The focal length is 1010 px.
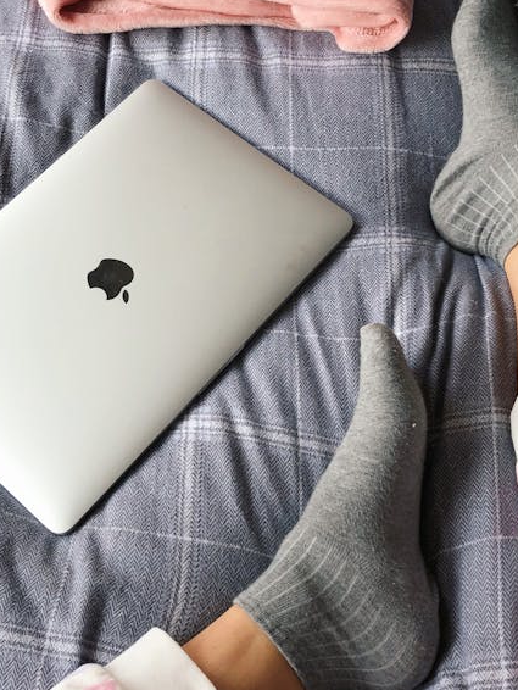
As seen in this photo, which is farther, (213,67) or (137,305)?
(213,67)

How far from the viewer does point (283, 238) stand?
2.95ft

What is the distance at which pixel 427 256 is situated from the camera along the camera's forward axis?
93 centimetres

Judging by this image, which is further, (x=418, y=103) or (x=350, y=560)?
(x=418, y=103)

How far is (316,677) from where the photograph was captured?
2.49 feet

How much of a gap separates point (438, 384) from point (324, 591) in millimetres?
204

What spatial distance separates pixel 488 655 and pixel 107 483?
31 cm

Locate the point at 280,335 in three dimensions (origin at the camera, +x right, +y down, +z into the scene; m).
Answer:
(0.02, -0.01, 0.89)

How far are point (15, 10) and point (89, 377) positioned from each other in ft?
1.52

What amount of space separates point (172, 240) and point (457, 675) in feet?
1.38

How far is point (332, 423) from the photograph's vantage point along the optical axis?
862 millimetres

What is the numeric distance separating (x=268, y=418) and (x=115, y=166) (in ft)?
0.90

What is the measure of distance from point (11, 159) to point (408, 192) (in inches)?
15.1

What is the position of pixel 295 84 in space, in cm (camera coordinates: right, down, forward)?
(4, -27, 101)

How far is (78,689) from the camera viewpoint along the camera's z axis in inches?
27.4

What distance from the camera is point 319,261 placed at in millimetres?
911

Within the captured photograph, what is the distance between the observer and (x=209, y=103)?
3.29 ft

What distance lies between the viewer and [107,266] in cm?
86

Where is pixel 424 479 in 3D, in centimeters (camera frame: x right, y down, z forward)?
(14, 11, 84)

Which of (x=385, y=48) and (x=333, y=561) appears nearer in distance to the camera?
(x=333, y=561)

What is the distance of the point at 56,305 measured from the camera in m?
0.84
